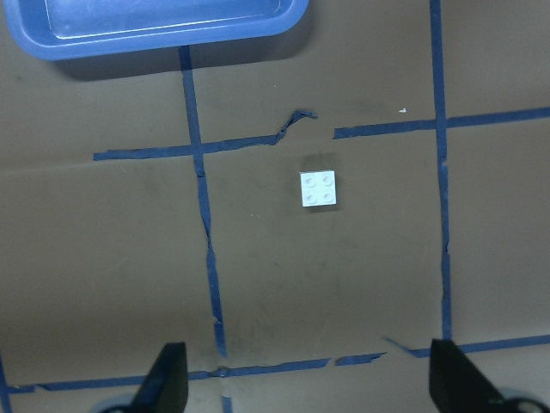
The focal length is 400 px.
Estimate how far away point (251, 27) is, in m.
0.34
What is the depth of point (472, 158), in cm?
39.3
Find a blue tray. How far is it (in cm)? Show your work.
Pixel: (50, 29)
Edges: (9, 30), (286, 30)
Span in pixels = 286 - 9 = 277 px
Actual span ≈ 23.8 cm
Distance = focal length · actual span / span in pixels = 400 · 23.8 / 277 = 34.4 cm
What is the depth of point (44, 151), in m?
0.39
